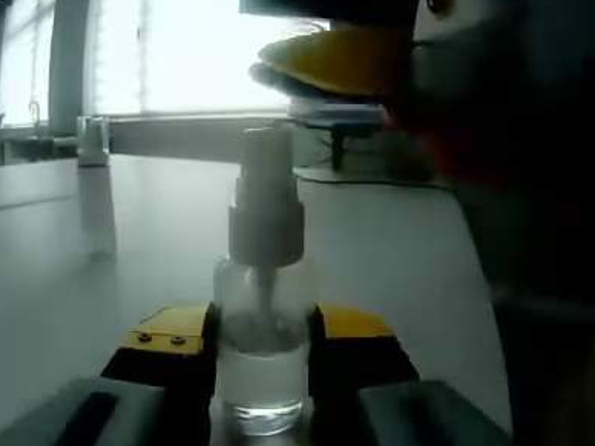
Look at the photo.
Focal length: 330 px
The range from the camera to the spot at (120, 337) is 0.155 m.
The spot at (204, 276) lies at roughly 0.241 m from the camera.
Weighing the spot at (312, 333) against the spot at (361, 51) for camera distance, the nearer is the spot at (312, 333).
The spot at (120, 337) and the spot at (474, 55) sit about 0.238 m from each other.
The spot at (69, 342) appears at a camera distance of 0.138 m.
